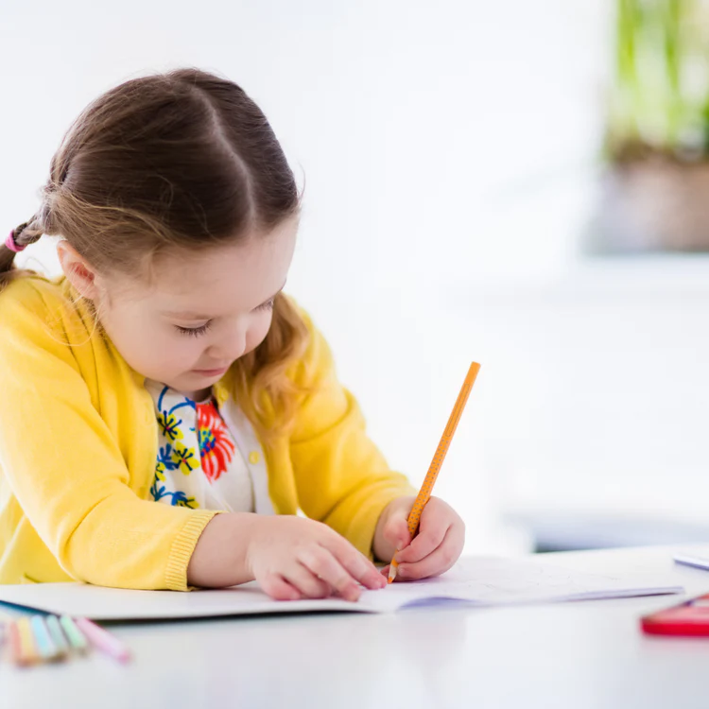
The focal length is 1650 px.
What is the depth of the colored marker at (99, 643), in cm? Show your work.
Edges: (73, 618), (131, 658)
Actual size across the view: about 4.2 cm
Apparent size = sqrt((131 - 73)^2 + (658 - 618)^2) = 70 px
Depth = focal length * actual size / apparent size = 1650 * 4.2 / 70 = 99.0 cm
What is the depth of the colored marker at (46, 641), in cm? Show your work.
Edges: (32, 617), (53, 661)
Actual size across the view: about 2.9 cm
Apparent size = sqrt((53 - 32)^2 + (661 - 617)^2) = 49 px
Depth = focal length * actual size / apparent size = 1650 * 2.9 / 49 = 97.7 cm
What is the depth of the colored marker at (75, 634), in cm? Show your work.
Edges: (65, 615), (82, 652)
Actual size across the view: about 2.4 cm
Apparent size = sqrt((82 - 65)^2 + (652 - 615)^2) = 41 px
Depth = focal length * actual size / apparent size = 1650 * 2.4 / 41 = 96.6 cm
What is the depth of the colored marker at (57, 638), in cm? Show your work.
Edges: (49, 615), (65, 656)
Actual size across the view: about 2.6 cm
Apparent size = sqrt((65 - 49)^2 + (656 - 615)^2) = 44 px
Depth = focal length * actual size / apparent size = 1650 * 2.6 / 44 = 97.5 cm
